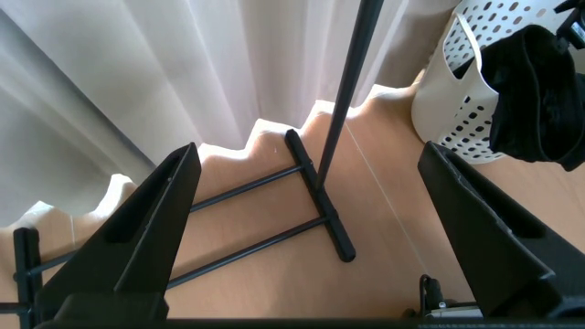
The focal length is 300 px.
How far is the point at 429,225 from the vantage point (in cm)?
81.9

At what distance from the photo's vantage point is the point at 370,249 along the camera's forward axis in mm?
789

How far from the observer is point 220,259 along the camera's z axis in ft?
2.506

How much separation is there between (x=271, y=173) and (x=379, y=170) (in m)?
0.318

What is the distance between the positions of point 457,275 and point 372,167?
1.173ft

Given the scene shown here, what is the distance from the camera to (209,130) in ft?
2.542

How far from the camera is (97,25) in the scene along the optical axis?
42.2 cm

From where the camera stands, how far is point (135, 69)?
52.0cm

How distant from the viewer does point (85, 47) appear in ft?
1.384

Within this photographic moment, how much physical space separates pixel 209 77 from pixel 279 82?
0.203 m

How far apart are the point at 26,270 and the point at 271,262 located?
59.4cm

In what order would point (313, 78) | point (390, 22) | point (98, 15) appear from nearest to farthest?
point (98, 15) < point (390, 22) < point (313, 78)

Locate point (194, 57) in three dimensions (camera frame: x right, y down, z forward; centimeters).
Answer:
(-16.4, -18.2, 51.7)

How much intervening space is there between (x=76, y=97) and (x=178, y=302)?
20.59 inches

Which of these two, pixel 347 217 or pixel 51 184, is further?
pixel 347 217

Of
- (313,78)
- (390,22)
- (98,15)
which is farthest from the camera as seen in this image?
(313,78)

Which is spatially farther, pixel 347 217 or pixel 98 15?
pixel 347 217

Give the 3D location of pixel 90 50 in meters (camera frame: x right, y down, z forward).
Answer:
(-0.287, -0.162, 0.431)

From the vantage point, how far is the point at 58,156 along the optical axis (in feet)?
2.081

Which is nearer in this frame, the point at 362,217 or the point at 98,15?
the point at 98,15

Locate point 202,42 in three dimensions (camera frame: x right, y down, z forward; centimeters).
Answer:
(-14.0, -19.4, 48.3)

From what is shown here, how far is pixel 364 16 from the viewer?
31.3 cm

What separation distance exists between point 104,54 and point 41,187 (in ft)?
1.240
